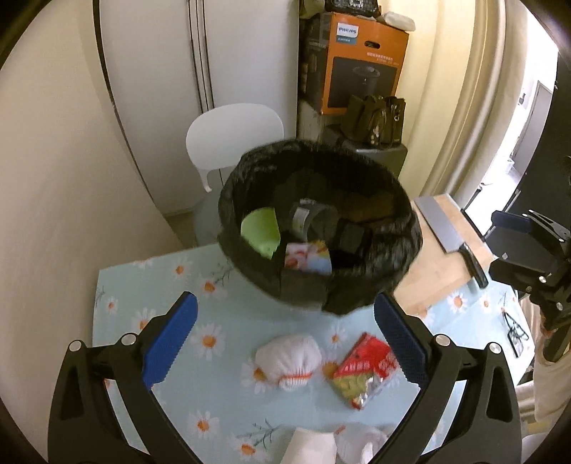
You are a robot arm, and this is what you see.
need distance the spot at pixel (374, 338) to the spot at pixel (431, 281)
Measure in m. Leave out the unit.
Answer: 0.173
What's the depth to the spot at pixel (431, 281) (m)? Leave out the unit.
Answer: 0.353
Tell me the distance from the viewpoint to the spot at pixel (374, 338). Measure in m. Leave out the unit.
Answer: 0.296
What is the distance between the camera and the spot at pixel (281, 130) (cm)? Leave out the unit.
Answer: 83.5
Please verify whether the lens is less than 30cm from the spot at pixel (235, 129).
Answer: no
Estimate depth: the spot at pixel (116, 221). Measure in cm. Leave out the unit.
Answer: 53.8
